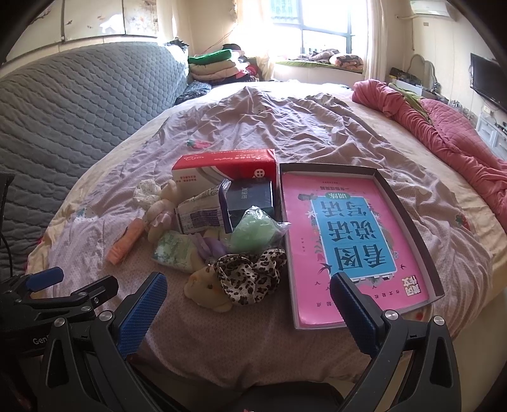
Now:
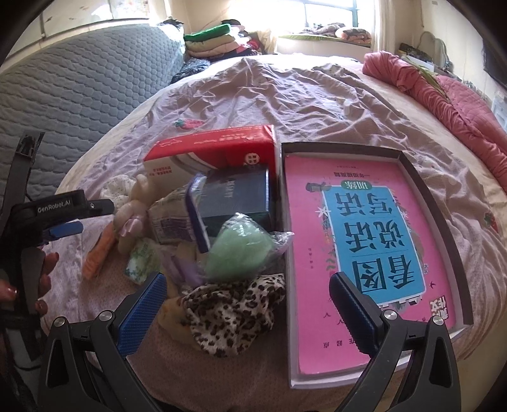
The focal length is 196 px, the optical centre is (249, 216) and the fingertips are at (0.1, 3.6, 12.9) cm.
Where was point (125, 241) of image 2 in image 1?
[155, 230]
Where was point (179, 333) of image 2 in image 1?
[205, 296]
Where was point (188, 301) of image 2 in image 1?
[219, 262]
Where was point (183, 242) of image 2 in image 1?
[211, 228]
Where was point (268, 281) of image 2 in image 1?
[275, 250]
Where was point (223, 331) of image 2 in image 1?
[244, 283]
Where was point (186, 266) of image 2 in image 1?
[215, 243]
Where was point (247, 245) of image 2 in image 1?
[260, 226]
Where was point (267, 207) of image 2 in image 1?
[272, 204]
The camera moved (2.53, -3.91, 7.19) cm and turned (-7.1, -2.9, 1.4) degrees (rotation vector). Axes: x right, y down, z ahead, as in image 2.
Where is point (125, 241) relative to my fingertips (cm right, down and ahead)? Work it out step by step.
Same point in image 1: (155, 230)
Lens distortion: too large to triangulate
Estimated depth ≈ 20.2 cm
Right of the camera ≈ -15.1 cm
Down from the camera ≈ 2.9 cm
Offset = (right, down, depth) - fingertips = (-15.1, 2.9, 20.2) - (0.1, 3.6, 12.9) = (-15.2, -0.7, 7.3) cm
Would closing now pinch that exact spot? no
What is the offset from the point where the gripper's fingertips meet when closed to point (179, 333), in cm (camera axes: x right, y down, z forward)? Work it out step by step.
Same point in image 1: (205, 296)
Lens distortion: too large to triangulate
Estimated depth ≈ 14.4 cm
Right of the camera ≈ -6.2 cm
Down from the camera ≈ 10.3 cm
Offset = (right, down, depth) - fingertips = (-6.2, 10.3, 14.4) - (0.1, 3.6, 12.9) = (-6.3, 6.7, 1.5) cm
Would closing now pinch that exact spot? no
